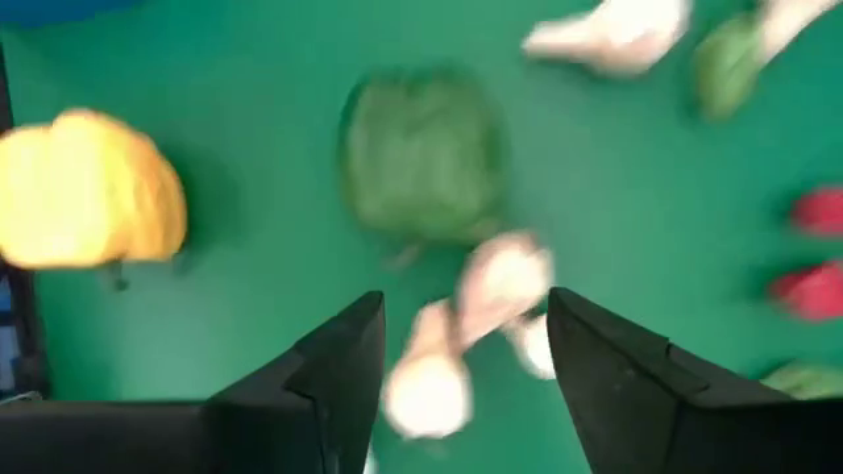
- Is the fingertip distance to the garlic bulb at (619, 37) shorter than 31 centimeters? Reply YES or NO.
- YES
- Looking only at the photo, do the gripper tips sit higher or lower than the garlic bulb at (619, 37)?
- lower
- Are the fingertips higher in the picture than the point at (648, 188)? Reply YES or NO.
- NO
